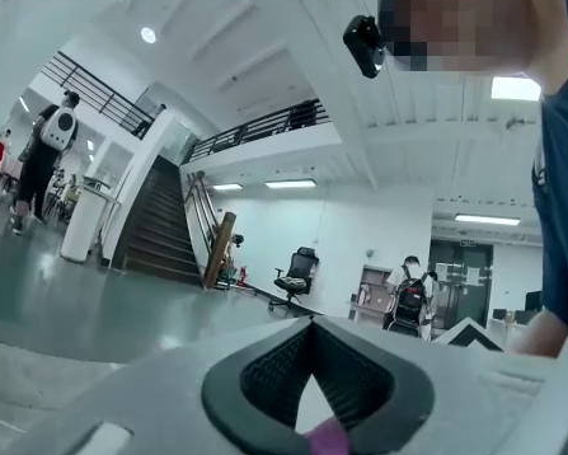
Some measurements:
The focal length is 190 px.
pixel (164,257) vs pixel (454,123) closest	pixel (454,123)
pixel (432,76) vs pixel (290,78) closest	pixel (432,76)
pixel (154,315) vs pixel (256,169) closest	pixel (154,315)
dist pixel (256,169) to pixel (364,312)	3.59 m
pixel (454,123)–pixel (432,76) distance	0.65 m
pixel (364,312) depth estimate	2.48 m
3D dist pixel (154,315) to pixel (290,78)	6.27 m
